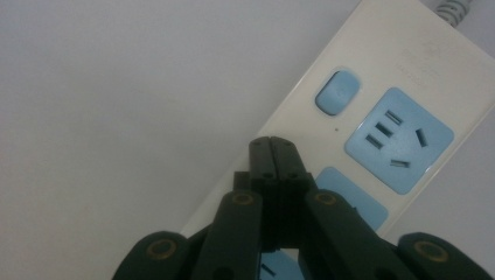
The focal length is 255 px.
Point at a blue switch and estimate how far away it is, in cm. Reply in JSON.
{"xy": [337, 92], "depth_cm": 10.6}
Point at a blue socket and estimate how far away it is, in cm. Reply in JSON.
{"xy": [398, 140], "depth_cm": 10.7}
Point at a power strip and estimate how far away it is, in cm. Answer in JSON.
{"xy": [304, 135], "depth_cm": 10.9}
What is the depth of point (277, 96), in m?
0.14
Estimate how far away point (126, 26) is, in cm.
13.8
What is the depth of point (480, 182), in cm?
13.7
